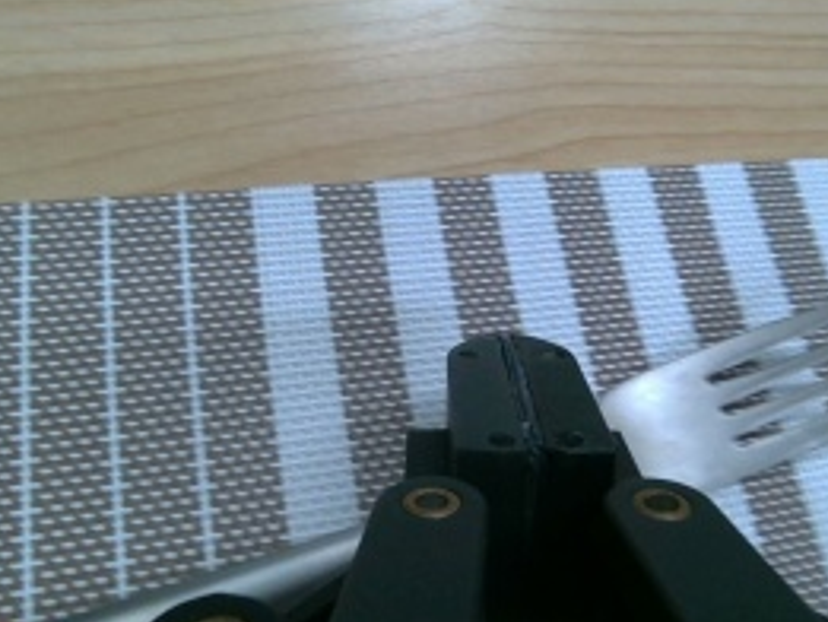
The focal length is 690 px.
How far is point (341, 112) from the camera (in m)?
0.135
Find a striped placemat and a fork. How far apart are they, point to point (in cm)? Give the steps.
Striped placemat: pixel (106, 385), depth ≈ 11.0 cm
Fork: pixel (712, 414), depth ≈ 12.7 cm
Offset in the image plane ≈ 10.4 cm
Depth offset = 12.7 - 11.0 = 1.7 cm
Straight-line distance = √(offset in the image plane² + depth offset²) = √(10.4² + 1.7²) = 10.5 cm
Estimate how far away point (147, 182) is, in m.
0.123
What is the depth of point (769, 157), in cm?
15.0
